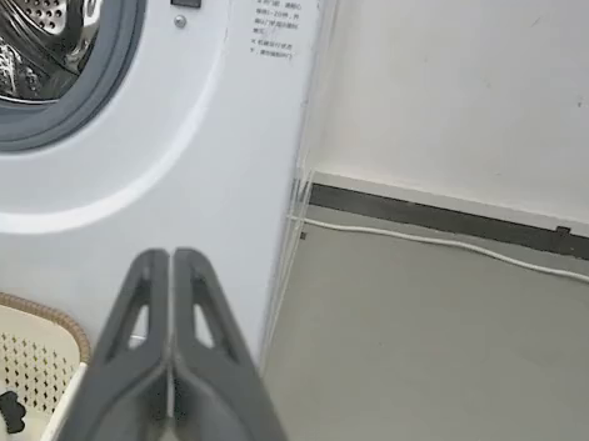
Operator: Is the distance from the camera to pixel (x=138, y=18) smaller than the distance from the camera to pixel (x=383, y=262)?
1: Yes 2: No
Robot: 1
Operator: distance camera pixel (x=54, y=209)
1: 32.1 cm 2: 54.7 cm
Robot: 2
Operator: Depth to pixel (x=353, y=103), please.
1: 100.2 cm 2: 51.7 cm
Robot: 1
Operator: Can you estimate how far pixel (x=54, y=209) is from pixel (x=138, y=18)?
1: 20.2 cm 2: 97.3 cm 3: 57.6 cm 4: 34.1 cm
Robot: 1
